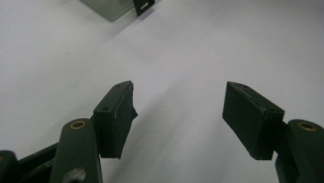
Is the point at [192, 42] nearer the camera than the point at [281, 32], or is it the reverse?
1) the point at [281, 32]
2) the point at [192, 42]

2) the point at [192, 42]

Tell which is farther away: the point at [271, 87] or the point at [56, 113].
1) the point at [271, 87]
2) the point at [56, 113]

1) the point at [271, 87]

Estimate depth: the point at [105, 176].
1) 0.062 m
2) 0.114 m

2) 0.114 m

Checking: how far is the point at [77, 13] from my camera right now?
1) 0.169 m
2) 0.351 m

1) 0.169 m

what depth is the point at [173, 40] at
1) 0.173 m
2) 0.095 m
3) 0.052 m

1) 0.173 m

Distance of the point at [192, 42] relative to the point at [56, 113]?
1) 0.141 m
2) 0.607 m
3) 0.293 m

1) 0.141 m

